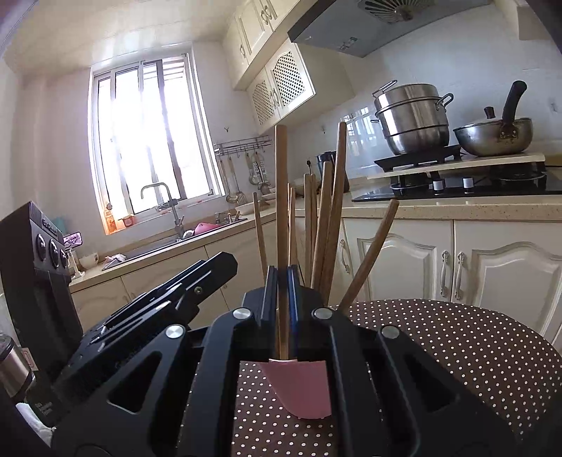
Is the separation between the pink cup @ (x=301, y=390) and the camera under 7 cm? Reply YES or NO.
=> NO
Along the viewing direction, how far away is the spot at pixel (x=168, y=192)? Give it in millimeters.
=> Its depth is about 1171 mm.
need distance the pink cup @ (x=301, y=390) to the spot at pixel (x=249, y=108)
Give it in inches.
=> approx 68.9 in
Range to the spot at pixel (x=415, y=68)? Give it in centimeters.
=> I'd say 69.5 cm.
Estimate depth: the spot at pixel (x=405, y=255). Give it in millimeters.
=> The depth is 540 mm.
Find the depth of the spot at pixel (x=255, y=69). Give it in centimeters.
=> About 122.4 cm from the camera.
